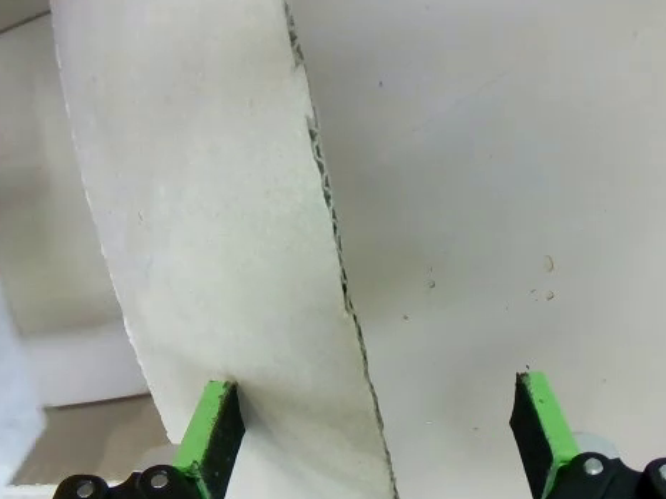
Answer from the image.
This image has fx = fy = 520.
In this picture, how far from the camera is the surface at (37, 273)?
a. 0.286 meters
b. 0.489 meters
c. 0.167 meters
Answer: a
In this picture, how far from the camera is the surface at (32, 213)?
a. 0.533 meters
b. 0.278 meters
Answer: b
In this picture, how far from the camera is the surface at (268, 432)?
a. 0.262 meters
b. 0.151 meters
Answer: b
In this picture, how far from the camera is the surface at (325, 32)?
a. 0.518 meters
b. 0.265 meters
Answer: b
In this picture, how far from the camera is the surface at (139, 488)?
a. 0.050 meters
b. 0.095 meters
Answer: b
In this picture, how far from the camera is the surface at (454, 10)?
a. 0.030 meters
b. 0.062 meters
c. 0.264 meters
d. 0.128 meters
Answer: c
